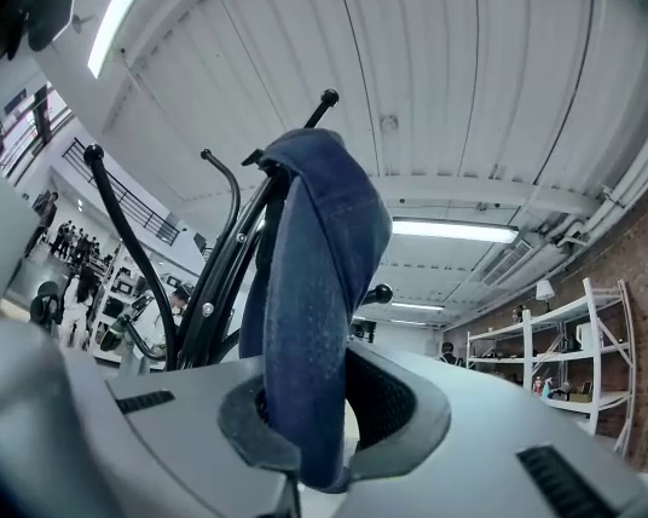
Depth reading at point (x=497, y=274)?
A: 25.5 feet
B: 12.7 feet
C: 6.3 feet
C: 6.3 feet
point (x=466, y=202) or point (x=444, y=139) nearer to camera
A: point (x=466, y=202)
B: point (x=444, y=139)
B: point (x=444, y=139)
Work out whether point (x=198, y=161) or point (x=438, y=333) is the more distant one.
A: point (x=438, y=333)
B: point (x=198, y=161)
A: point (x=438, y=333)
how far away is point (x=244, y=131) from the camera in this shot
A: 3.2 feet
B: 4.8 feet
B: 4.8 feet
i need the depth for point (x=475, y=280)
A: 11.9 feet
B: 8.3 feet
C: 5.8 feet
B: 8.3 feet
